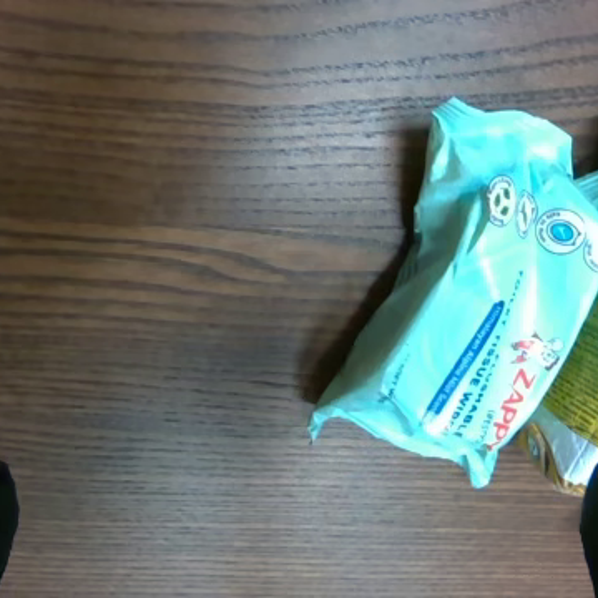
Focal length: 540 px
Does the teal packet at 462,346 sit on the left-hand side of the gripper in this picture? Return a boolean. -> false
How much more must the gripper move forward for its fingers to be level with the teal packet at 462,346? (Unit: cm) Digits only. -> 7.7
